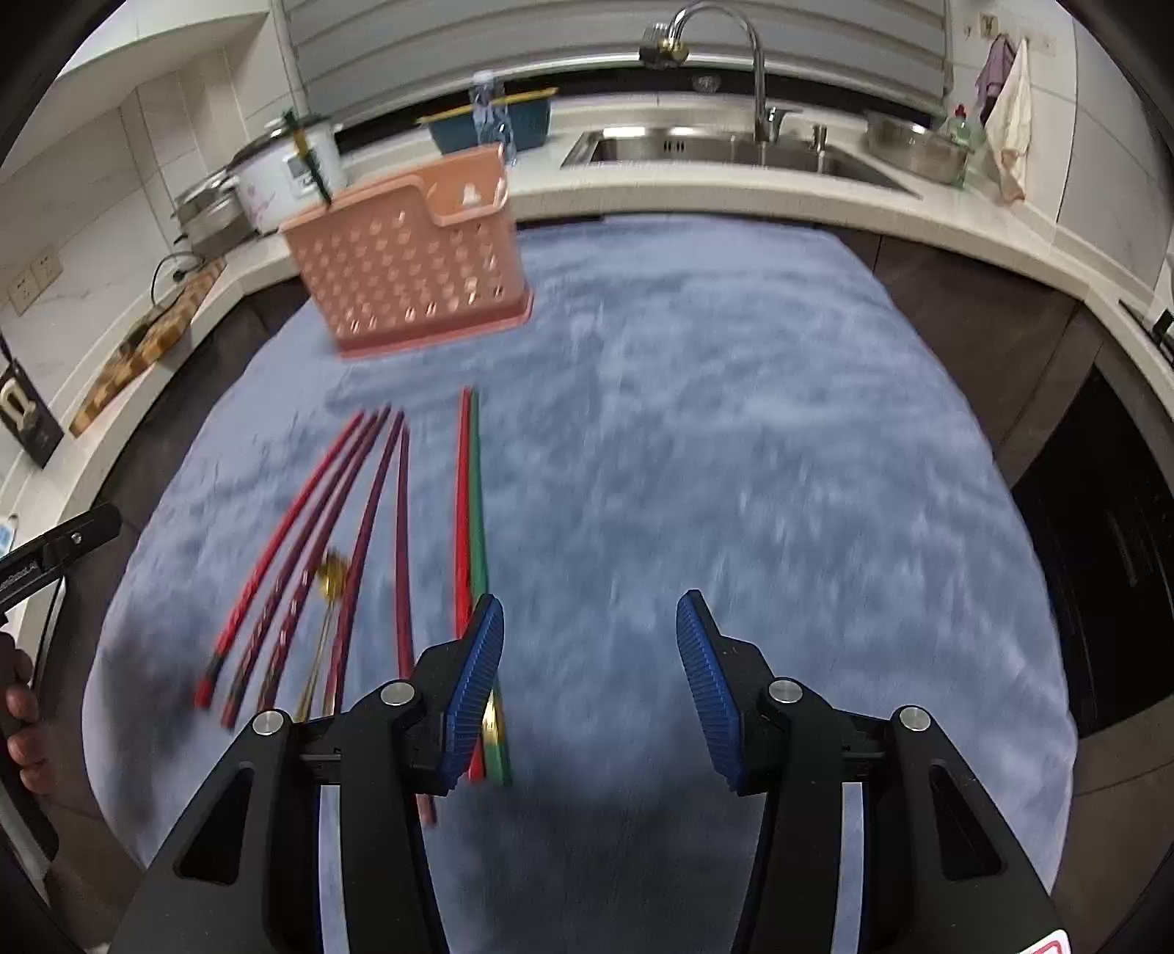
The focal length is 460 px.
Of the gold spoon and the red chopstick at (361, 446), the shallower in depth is the gold spoon.
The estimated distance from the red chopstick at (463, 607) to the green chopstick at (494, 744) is 6.6cm.
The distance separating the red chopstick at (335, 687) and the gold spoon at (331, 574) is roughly 6.2cm.
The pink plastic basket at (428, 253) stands 13.3cm high.
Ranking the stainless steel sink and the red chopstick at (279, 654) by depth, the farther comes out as the stainless steel sink.
